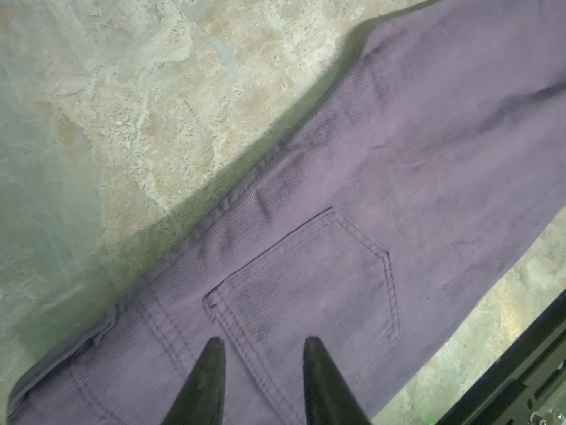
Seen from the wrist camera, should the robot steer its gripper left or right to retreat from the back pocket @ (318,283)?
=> left
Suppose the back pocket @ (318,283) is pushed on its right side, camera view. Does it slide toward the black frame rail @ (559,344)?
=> no
